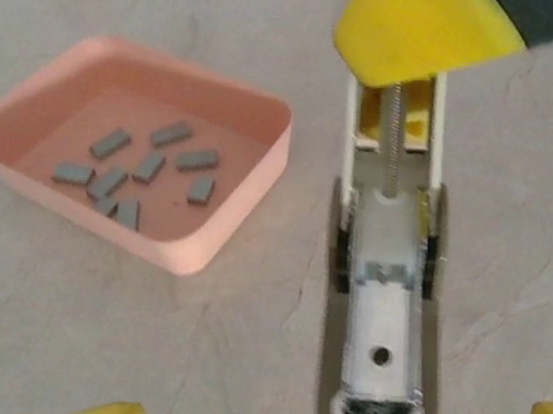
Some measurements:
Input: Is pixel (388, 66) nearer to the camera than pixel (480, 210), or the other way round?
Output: pixel (388, 66)
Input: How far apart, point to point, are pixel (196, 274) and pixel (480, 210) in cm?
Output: 18
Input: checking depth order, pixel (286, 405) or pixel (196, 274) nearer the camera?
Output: pixel (286, 405)
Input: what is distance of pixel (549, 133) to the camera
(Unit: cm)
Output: 41
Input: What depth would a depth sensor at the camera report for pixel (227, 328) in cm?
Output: 33
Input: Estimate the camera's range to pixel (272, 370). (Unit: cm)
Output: 31
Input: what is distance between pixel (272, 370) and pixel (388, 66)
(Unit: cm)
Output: 23
